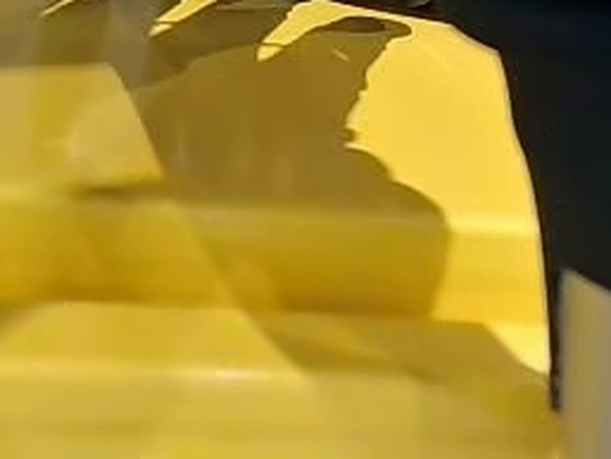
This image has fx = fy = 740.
What is the distance between the camera and point (212, 91) in cm? Tell me briefly.
Answer:
It's about 13.3 cm away.
What is the distance between the camera and point (574, 186) in cm? Tell me briefly.
Answer:
Point (574, 186) sits about 6.5 cm away.
distance camera point (129, 274)
[cm] Tell me briefly.
Answer:
Around 9.7 cm.
Please compute the straight-line distance between point (20, 131) and point (129, 274). [cm] Tell me briefly.
Answer:
I get 2.9 cm.
Order point (103, 72) and point (77, 208) by distance to the camera: which is closest? Tell me briefly.
Answer:
Point (77, 208), by the look of it.
